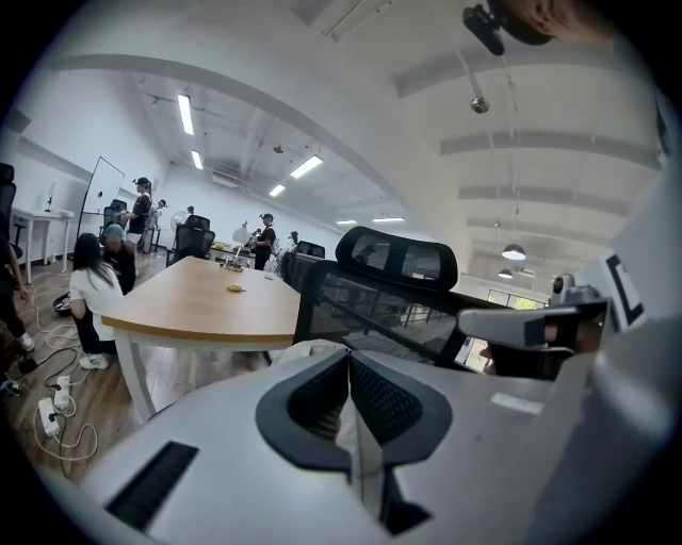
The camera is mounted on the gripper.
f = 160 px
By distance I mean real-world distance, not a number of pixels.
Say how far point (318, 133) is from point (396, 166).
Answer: 1.14 metres
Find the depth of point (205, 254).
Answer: 1.79 metres
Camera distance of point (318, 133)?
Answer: 1.25 metres
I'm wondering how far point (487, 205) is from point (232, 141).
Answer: 6.94 metres
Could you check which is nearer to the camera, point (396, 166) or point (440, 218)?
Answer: point (396, 166)
